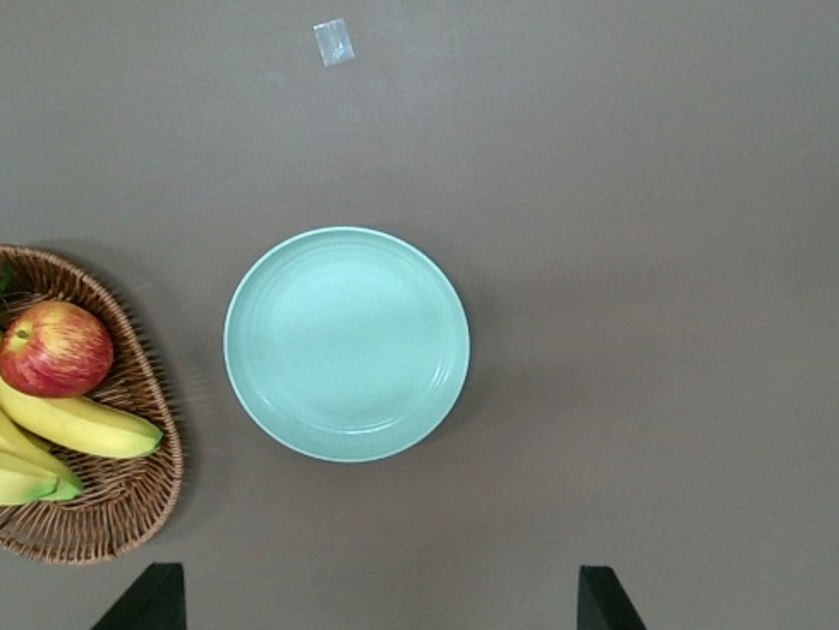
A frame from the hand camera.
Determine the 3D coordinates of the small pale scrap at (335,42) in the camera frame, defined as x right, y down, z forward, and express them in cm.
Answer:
[-6.8, -21.7, 50.2]
